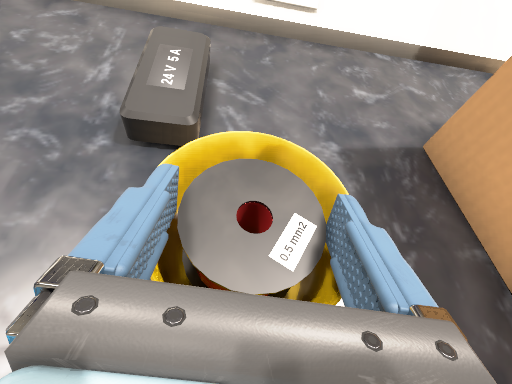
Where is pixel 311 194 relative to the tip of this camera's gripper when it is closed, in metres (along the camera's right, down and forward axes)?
(0.033, -0.004, 0.008)

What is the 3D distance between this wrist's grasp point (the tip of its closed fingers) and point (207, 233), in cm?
3.3

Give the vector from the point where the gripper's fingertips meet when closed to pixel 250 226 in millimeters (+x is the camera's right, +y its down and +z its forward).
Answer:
(-3, 17, 26)

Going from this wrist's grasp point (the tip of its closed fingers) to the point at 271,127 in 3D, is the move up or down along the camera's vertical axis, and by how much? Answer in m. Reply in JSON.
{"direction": "up", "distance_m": 0.067}

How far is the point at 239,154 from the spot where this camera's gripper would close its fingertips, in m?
0.058

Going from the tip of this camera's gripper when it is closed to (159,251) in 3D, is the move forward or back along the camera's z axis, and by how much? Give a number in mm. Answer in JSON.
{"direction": "back", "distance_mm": 34}

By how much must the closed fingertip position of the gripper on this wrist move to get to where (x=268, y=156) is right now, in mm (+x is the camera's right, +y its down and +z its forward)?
(9, -31, 47)

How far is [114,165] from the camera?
213 millimetres

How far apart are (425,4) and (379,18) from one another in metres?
0.062

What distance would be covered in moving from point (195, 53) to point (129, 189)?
0.190 metres

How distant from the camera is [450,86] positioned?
366mm

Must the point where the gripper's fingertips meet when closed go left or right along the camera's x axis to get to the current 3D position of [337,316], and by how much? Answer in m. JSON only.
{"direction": "right", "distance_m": 0.019}

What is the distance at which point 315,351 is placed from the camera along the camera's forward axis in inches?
2.21

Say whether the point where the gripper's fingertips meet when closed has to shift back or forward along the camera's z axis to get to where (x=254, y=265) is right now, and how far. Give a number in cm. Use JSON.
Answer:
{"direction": "back", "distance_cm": 2.1}

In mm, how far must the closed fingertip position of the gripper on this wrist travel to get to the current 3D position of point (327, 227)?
43

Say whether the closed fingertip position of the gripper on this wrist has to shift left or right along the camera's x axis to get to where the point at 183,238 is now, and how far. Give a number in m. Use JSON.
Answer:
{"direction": "left", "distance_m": 0.035}

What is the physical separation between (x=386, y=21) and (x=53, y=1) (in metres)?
0.404

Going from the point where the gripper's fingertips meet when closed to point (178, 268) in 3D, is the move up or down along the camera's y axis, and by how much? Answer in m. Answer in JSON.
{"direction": "down", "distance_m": 0.043}

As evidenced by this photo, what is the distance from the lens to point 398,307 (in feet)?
0.282

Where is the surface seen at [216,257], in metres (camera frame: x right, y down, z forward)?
(-0.019, 0.031, 0.132)
